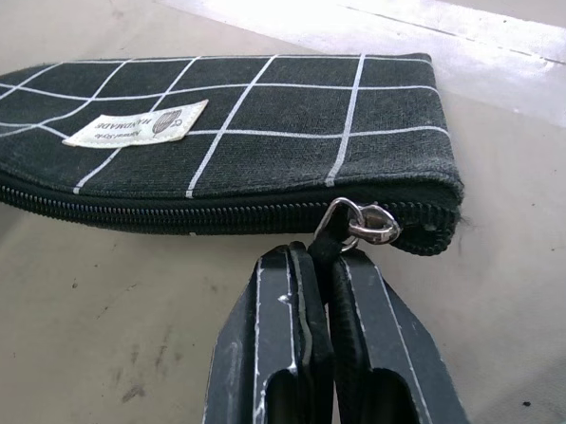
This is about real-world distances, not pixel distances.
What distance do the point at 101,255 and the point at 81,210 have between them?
4.4 cm

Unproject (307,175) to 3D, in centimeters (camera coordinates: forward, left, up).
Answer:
(9.8, -0.6, 0.9)

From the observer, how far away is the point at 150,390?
12.1cm

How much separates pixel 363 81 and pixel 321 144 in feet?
0.158

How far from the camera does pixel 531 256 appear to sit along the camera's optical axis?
0.389 feet

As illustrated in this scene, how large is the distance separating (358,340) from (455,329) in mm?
64

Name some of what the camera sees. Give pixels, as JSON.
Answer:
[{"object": "zipper cord", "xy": [330, 244]}]

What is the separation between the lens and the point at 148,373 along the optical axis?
0.406 feet

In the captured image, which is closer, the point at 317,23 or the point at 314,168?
the point at 314,168

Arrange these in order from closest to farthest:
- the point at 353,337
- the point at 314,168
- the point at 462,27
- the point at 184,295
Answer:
1. the point at 353,337
2. the point at 314,168
3. the point at 184,295
4. the point at 462,27

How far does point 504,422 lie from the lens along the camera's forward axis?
3.90 inches

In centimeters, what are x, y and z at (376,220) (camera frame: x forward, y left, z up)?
(8.7, -2.2, -0.2)

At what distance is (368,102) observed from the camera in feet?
0.432

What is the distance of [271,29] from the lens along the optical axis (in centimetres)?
20.3

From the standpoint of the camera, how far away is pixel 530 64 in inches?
6.32

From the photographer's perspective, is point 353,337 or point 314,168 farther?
point 314,168

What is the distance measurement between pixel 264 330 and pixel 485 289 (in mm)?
85

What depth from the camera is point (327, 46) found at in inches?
7.50
